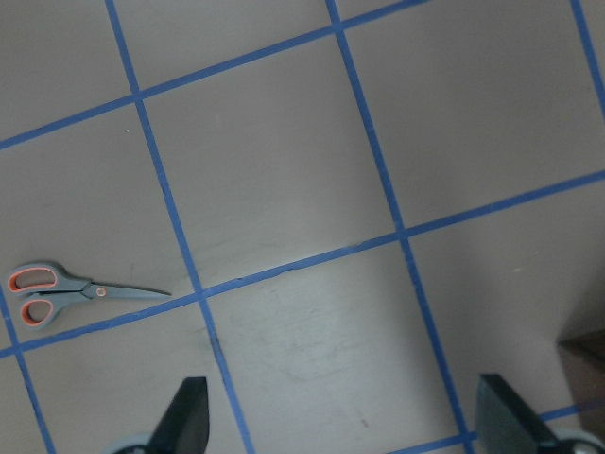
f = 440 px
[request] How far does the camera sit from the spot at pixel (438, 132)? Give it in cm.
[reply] Somewhere near 47.6 centimetres.
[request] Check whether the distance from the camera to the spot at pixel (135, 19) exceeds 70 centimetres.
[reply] no
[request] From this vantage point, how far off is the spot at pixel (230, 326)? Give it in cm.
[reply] 50.7 centimetres.
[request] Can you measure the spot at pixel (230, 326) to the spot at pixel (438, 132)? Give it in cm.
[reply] Looks like 32.0 centimetres.
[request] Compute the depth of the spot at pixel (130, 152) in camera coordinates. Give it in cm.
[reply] The depth is 50.9 centimetres.
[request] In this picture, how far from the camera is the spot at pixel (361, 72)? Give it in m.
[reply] Roughly 0.481 metres from the viewpoint.
